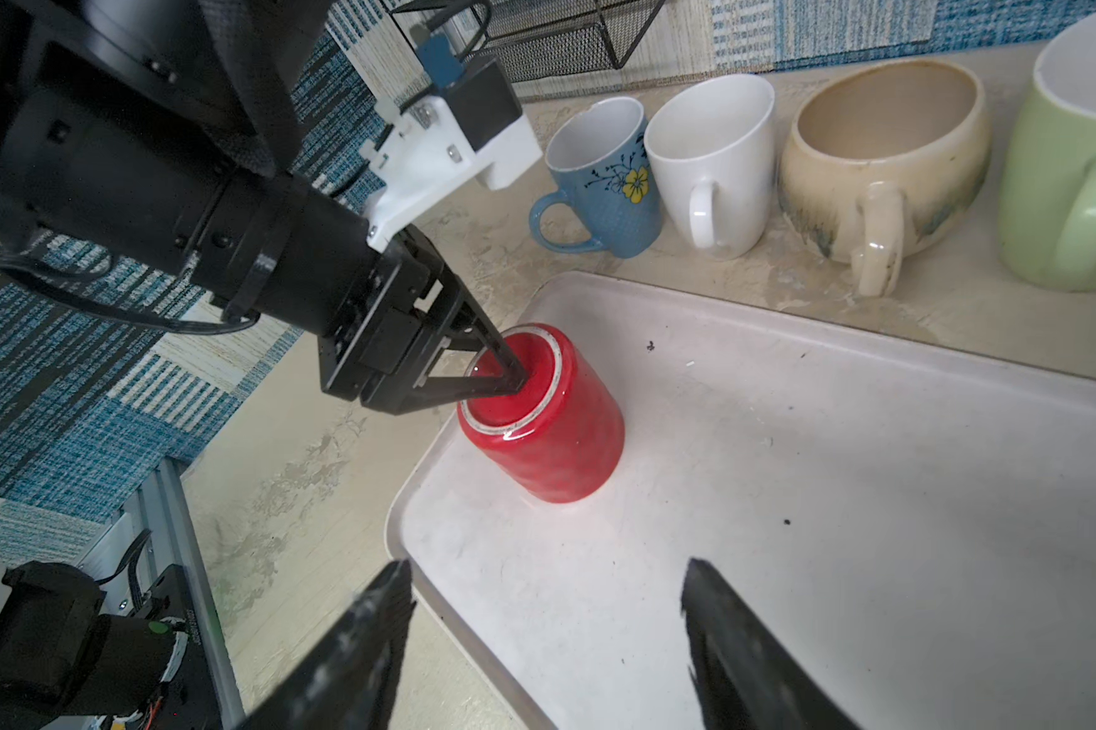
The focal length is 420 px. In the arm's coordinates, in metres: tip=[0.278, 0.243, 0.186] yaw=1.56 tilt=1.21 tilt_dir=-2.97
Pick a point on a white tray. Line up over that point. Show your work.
White tray: pixel (916, 496)
Going straight down, the gripper lands at: (697, 672)
Offset right in the picture ≈ 0.120 m
Offset up in the picture ≈ 0.063 m
Picture right, in the arm's axes = (cos(yaw), sin(yaw)) = (cos(1.56), sin(1.56)) = (0.011, 1.000)
Picture up, in the arm's axes = (-sin(yaw), cos(yaw)) = (-1.000, 0.011)
Move = offset right × picture right + offset up × picture up = 0.120 × (0.011, 1.000) + 0.063 × (-1.000, 0.011) = (-0.062, 0.121) m
New position = tip + move = (0.278, 0.243) + (-0.062, 0.121) = (0.216, 0.364) m
Length of the move = √((-0.062)² + 0.121²) = 0.136 m
Lined up to begin with (within 0.02 m)? 0.136 ≥ 0.02, so no
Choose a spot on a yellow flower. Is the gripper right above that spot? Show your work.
Yellow flower: pixel (636, 187)
Going straight down, the gripper lands at: (697, 672)
Offset right in the picture ≈ 0.028 m (measured in the arm's xy plane; from this camera angle, the point appears left of the landing spot)
Offset up in the picture ≈ 0.282 m
Picture right, in the arm's axes = (cos(yaw), sin(yaw)) = (cos(1.56), sin(1.56)) = (0.011, 1.000)
Picture up, in the arm's axes = (-sin(yaw), cos(yaw)) = (-1.000, 0.011)
Move = offset right × picture right + offset up × picture up = 0.028 × (0.011, 1.000) + 0.282 × (-1.000, 0.011) = (-0.282, 0.031) m
New position = tip + move = (0.278, 0.243) + (-0.282, 0.031) = (-0.004, 0.274) m
Length of the move = √((-0.282)² + 0.031²) = 0.284 m
Lined up (within 0.02 m)? 0.284 ≥ 0.02, so no
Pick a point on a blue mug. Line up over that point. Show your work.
Blue mug: pixel (598, 163)
Going straight down, the gripper lands at: (697, 672)
Offset right in the picture ≈ 0.009 m (measured in the arm's xy plane; from this camera angle, the point appears left of the landing spot)
Offset up in the picture ≈ 0.276 m
Picture right, in the arm's axes = (cos(yaw), sin(yaw)) = (cos(1.56), sin(1.56)) = (0.011, 1.000)
Picture up, in the arm's axes = (-sin(yaw), cos(yaw)) = (-1.000, 0.011)
Move = offset right × picture right + offset up × picture up = 0.009 × (0.011, 1.000) + 0.276 × (-1.000, 0.011) = (-0.276, 0.012) m
New position = tip + move = (0.278, 0.243) + (-0.276, 0.012) = (0.002, 0.255) m
Length of the move = √((-0.276)² + 0.012²) = 0.276 m
Lined up to begin with (within 0.02 m)? 0.276 ≥ 0.02, so no
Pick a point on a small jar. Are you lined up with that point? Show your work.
Small jar: pixel (552, 433)
Going straight down, the gripper lands at: (697, 672)
Offset right in the picture ≈ -0.043 m
Offset up in the picture ≈ 0.097 m
Picture right, in the arm's axes = (cos(yaw), sin(yaw)) = (cos(1.56), sin(1.56)) = (0.011, 1.000)
Picture up, in the arm's axes = (-sin(yaw), cos(yaw)) = (-1.000, 0.011)
Move = offset right × picture right + offset up × picture up = -0.043 × (0.011, 1.000) + 0.097 × (-1.000, 0.011) = (-0.097, -0.042) m
New position = tip + move = (0.278, 0.243) + (-0.097, -0.042) = (0.181, 0.201) m
Length of the move = √((-0.097)² + (-0.042)²) = 0.106 m
Lined up (within 0.02 m)? 0.106 ≥ 0.02, so no
